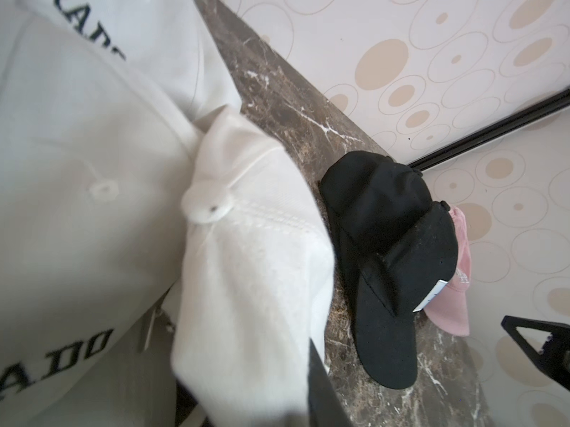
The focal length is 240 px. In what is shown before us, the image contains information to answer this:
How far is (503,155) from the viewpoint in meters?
0.70

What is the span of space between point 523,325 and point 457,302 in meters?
0.14

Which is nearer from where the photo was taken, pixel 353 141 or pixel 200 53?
pixel 200 53

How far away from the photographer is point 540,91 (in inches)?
24.43

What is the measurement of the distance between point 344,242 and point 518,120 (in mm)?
714

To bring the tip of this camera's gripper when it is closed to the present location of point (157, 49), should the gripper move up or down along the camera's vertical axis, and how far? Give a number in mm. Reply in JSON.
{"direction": "up", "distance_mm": 155}

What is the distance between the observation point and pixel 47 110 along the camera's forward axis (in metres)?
0.07

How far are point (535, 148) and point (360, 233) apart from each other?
694 millimetres

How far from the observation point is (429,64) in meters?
0.52

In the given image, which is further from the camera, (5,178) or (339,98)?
(339,98)

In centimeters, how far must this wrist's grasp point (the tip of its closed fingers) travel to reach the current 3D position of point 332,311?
19.3

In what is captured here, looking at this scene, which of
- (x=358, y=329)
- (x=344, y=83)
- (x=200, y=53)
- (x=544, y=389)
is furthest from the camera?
(x=544, y=389)

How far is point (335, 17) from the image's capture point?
1.328 ft

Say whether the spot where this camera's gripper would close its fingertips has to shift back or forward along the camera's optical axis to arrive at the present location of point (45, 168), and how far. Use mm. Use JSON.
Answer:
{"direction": "back", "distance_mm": 29}

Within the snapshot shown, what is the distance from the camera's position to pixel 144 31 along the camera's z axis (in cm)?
15.4

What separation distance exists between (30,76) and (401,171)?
1.119 ft

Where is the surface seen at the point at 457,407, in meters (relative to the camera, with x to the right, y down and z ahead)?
(0.310, 0.329, 0.446)

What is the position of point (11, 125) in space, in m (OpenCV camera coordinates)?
(-0.076, -0.023, 0.062)

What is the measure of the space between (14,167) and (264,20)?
43.4 cm

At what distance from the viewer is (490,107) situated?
0.66 m

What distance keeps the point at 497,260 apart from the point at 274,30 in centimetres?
76.9

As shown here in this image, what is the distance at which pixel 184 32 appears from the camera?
0.555ft

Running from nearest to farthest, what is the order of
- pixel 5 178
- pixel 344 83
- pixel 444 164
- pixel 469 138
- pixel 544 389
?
pixel 5 178 < pixel 344 83 < pixel 544 389 < pixel 469 138 < pixel 444 164

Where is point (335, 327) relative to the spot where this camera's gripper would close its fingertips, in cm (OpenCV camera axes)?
(6.0, 6.9, 17.3)

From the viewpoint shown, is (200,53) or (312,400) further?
(200,53)

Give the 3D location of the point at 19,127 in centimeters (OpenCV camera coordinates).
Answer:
(-7.5, -2.3, 6.4)

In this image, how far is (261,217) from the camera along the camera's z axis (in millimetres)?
76
